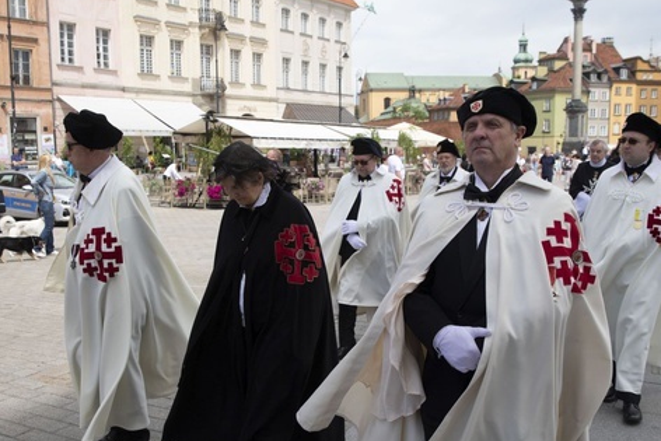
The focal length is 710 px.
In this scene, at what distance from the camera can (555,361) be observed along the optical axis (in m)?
2.67

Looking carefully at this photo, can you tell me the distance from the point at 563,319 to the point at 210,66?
46119mm

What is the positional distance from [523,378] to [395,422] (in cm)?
57

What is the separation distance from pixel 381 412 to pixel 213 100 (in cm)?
4447

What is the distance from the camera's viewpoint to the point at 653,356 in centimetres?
532

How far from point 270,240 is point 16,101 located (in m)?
36.2

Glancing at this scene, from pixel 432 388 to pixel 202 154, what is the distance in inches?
877

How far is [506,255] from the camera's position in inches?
102

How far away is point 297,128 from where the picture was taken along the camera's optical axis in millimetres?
30227

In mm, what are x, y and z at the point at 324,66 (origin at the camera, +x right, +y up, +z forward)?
(-514, 11971, 56550)

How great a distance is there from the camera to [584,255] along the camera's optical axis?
278 centimetres

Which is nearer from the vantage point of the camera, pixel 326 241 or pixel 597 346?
pixel 597 346

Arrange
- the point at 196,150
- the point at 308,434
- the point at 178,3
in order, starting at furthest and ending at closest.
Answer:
1. the point at 178,3
2. the point at 196,150
3. the point at 308,434

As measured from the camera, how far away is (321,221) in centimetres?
1871

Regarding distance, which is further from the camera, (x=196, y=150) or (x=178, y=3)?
(x=178, y=3)

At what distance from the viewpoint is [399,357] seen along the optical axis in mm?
2729

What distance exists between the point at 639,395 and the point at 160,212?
62.7ft

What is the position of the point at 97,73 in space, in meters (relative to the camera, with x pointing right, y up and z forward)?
(-12.98, 8.15, 39.91)

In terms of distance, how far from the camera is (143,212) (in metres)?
4.37

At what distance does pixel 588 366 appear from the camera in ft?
9.35

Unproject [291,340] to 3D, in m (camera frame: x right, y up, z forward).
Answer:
(-0.19, -0.61, 3.56)

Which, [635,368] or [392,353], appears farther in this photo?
[635,368]

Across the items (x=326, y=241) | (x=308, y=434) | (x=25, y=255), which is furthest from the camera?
(x=25, y=255)
